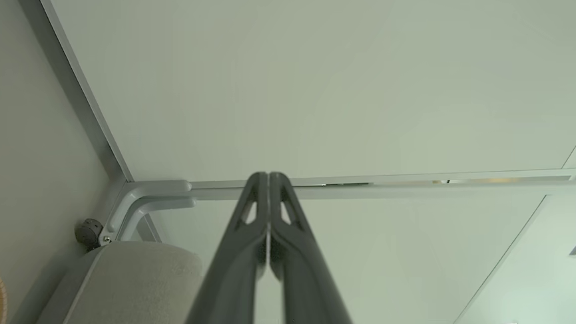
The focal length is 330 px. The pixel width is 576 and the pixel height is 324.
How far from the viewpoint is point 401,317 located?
1.383m

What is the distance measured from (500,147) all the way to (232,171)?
25.55 inches

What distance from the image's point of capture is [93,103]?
0.700 metres

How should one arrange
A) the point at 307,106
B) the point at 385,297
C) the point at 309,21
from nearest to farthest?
1. the point at 309,21
2. the point at 307,106
3. the point at 385,297

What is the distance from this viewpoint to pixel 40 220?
0.613 meters

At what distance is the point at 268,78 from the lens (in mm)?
681

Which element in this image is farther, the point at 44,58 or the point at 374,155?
the point at 374,155

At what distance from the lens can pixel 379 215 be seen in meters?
0.968

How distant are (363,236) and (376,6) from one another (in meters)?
0.669

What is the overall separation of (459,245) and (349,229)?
36.5cm

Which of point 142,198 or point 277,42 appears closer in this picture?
point 277,42

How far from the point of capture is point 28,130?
588 millimetres

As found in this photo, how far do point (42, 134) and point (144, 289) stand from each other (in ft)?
1.264

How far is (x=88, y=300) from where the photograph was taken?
0.573 meters

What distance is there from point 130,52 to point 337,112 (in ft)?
1.485

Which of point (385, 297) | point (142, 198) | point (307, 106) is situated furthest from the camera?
point (385, 297)

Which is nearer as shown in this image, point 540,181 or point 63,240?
point 63,240

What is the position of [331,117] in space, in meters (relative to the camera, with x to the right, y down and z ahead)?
(0.099, -0.100, 0.751)

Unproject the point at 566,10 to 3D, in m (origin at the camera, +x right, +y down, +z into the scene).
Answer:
(0.497, -0.271, 0.606)

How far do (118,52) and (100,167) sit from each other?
1.172 feet

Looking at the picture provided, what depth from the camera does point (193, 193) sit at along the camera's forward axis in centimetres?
88.9

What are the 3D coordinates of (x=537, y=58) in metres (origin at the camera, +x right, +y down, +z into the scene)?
(0.485, -0.202, 0.664)

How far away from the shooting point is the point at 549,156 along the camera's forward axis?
2.734ft
